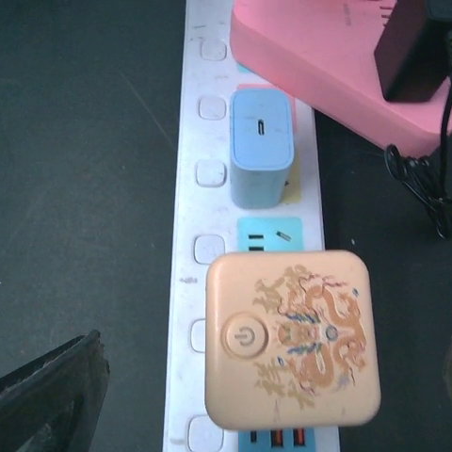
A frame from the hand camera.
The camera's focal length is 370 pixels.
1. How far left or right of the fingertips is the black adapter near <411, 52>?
right 56 millimeters
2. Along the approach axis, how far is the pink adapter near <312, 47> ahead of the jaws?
roughly 141 millimeters
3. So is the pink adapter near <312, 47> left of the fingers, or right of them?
right
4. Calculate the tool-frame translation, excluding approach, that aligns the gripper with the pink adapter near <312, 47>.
right 19 millimeters, up 72 millimeters
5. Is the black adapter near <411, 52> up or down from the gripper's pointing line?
up
